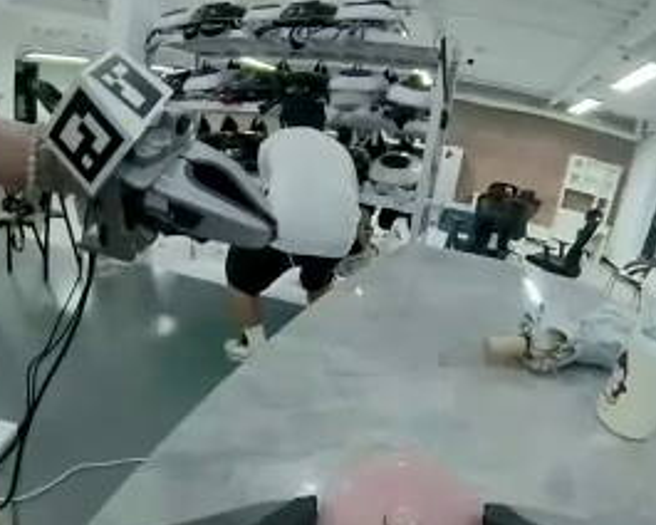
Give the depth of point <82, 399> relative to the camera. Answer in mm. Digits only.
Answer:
1502
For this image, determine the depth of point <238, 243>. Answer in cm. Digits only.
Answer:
31.5
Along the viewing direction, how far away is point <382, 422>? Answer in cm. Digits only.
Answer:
36.6
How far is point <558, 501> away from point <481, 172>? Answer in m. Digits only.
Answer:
5.418
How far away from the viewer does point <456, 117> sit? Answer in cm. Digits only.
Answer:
519.5
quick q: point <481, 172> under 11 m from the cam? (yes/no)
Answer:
yes
